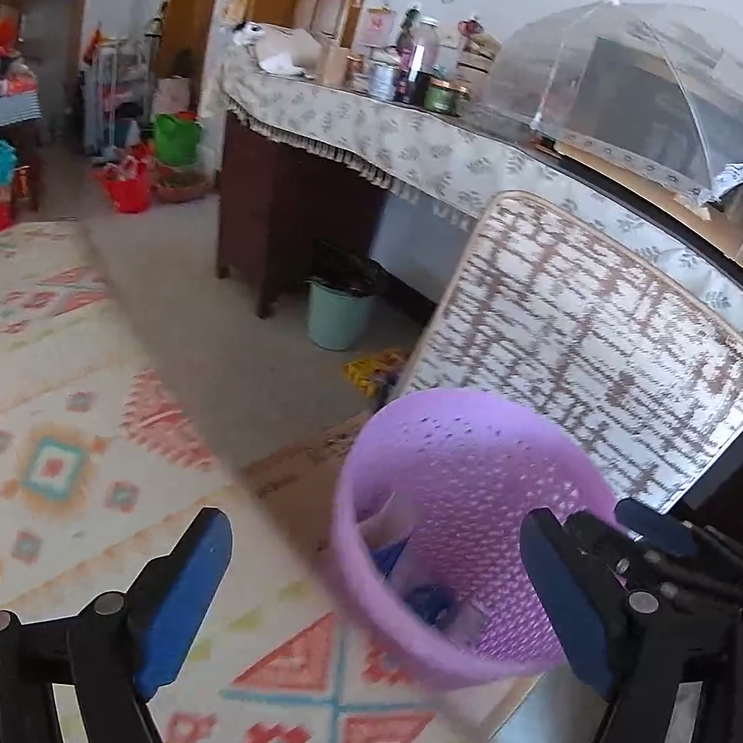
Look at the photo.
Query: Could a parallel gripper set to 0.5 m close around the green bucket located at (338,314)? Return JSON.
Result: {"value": true}
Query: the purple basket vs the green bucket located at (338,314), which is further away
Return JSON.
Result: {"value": "green bucket"}
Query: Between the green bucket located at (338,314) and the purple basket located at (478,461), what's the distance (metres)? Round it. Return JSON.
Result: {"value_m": 1.12}
